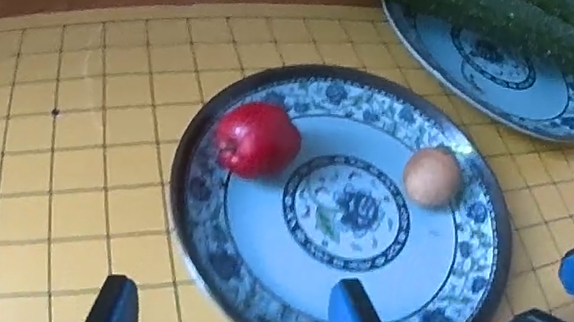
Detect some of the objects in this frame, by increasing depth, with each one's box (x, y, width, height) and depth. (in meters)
red apple: [215, 101, 86, 77]; 0.183 m
brown egg: [403, 148, 59, 60]; 0.188 m

